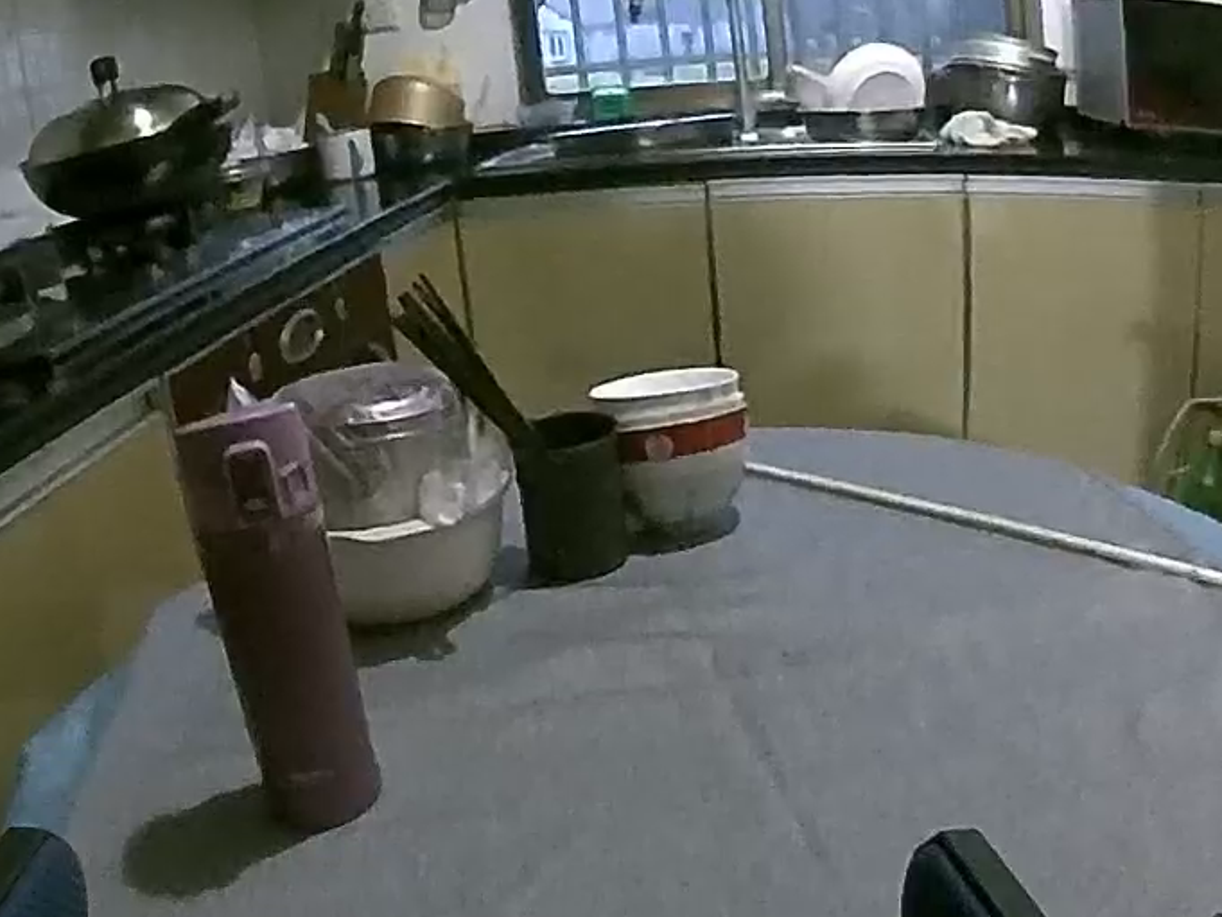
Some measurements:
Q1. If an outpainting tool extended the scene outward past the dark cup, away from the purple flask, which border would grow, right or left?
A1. right

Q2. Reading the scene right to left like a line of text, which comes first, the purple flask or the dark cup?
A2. the dark cup

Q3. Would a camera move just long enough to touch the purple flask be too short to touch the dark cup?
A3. yes

